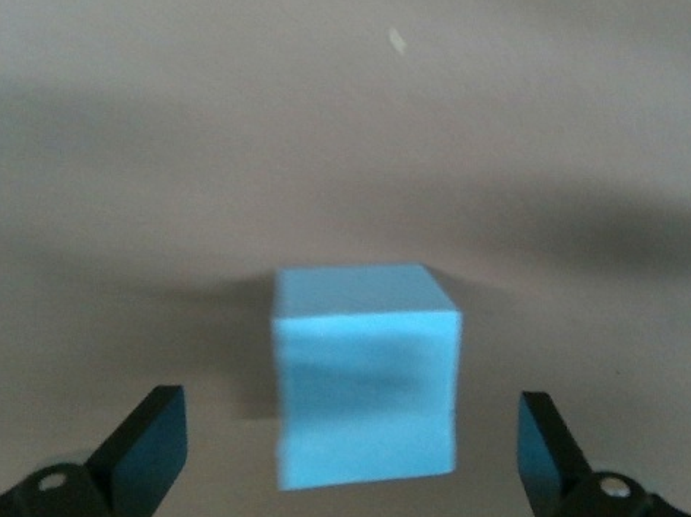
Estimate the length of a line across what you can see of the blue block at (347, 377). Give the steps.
True size ≈ 5.9 cm
Edges: (278, 380), (458, 373)
Size in pixels = sqrt((458 - 278)^2 + (380 - 373)^2) = 180 px
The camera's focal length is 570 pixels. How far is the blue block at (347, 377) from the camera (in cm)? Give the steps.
Distance from the camera = focal length * true size / size in pixels = 570 * 5.9 / 180 = 18.7 cm
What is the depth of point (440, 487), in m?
0.26
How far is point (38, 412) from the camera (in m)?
0.23
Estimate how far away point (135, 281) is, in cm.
22.3
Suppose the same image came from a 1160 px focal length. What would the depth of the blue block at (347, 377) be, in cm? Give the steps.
Distance from the camera = focal length * true size / size in pixels = 1160 * 5.9 / 180 = 38.0 cm
